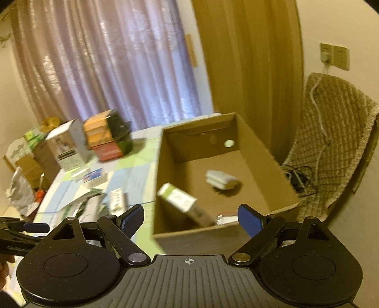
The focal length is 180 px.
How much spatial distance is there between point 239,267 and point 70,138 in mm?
749

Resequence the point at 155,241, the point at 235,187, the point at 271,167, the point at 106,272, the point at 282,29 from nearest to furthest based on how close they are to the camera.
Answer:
the point at 106,272 → the point at 155,241 → the point at 271,167 → the point at 235,187 → the point at 282,29

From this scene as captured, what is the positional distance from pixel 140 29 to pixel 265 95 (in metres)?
1.179

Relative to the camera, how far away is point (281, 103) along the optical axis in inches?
30.48

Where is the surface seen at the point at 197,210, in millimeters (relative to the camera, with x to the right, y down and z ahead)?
(13, 73, 276)

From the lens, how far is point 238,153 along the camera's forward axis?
0.524 metres

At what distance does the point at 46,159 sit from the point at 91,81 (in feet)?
2.547

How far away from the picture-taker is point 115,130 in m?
0.582

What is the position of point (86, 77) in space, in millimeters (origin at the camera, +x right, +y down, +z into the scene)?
(-935, -788, 1259)

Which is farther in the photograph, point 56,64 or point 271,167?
point 56,64

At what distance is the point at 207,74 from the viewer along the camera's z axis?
68.8 cm

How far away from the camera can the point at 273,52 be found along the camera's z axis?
24.31 inches

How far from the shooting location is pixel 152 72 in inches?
54.29

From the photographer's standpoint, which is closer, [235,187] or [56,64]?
[235,187]

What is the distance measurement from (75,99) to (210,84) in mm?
1406

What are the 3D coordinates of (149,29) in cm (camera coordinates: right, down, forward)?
(-33.7, -112.7, 113.8)

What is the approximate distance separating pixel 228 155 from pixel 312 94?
49.0cm

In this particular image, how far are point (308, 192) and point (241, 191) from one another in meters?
0.512

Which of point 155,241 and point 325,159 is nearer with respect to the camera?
point 155,241

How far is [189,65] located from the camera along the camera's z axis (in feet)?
4.439

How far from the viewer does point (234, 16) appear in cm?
51.9

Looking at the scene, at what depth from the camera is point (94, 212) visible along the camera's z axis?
1.299 ft

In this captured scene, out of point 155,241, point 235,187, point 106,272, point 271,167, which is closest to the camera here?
point 106,272
